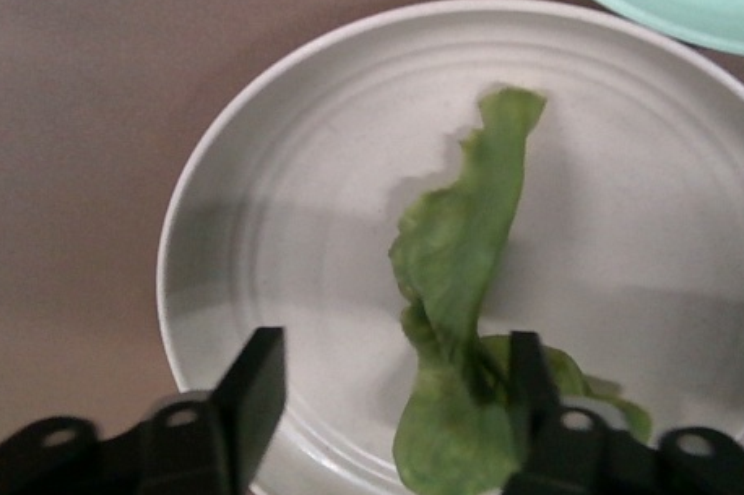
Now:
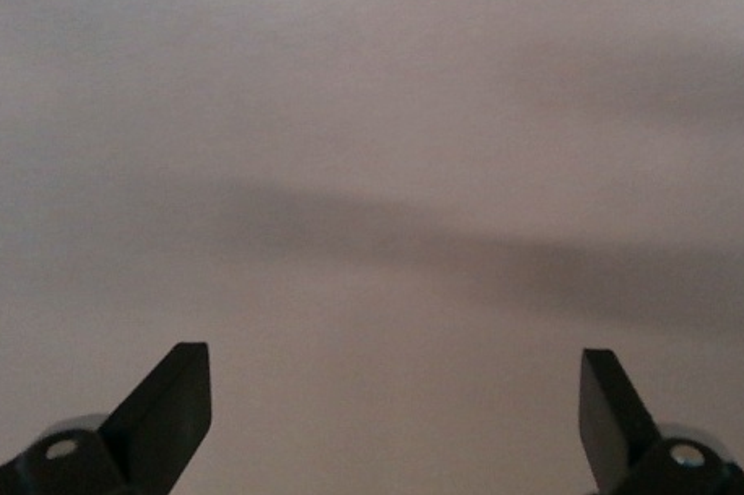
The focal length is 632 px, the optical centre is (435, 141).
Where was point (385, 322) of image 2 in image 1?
out of view
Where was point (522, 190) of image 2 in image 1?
out of view
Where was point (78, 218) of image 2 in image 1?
out of view
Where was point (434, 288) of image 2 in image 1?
out of view
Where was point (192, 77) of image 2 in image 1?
out of view
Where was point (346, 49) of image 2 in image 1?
out of view
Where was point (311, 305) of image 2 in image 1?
out of view
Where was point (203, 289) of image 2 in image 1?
out of view
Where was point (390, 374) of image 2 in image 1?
out of view
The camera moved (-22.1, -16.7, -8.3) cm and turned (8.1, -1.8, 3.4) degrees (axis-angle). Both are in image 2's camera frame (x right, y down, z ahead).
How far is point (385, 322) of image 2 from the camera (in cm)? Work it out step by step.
Match in image 1: out of view, so can't triangulate
Depth ≈ 27.8 cm
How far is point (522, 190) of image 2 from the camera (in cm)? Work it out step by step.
Match in image 1: out of view, so can't triangulate
Depth ≈ 25.9 cm
